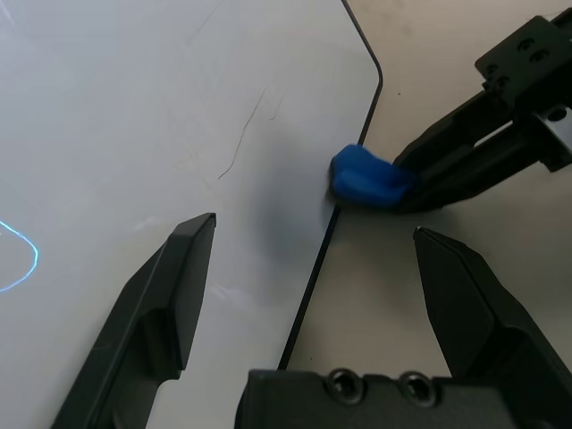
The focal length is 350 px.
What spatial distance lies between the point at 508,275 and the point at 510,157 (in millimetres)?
99

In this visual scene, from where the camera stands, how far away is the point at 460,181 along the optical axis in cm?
17.8

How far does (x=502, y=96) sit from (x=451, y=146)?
0.130ft

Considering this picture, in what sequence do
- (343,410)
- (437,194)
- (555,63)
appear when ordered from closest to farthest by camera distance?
(343,410)
(555,63)
(437,194)

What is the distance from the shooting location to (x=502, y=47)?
163 millimetres

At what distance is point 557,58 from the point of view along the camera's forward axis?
142 mm

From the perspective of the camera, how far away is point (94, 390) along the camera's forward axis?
0.197ft

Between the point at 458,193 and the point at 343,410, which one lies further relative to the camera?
the point at 458,193

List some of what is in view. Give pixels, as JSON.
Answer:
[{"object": "thin dark stroke", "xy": [241, 138]}]

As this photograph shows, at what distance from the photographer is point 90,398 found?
5.9 cm

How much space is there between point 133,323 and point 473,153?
0.568 ft

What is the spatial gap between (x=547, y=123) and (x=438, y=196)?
62 millimetres

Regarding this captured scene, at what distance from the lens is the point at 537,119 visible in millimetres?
149

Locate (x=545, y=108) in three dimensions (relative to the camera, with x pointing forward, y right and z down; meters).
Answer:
(0.147, 0.109, -0.045)

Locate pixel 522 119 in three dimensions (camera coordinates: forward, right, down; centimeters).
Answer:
(15.2, 10.3, -4.2)

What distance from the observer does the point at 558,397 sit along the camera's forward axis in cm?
6.8

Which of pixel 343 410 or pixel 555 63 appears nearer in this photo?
pixel 343 410

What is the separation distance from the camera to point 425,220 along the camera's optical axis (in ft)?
0.792
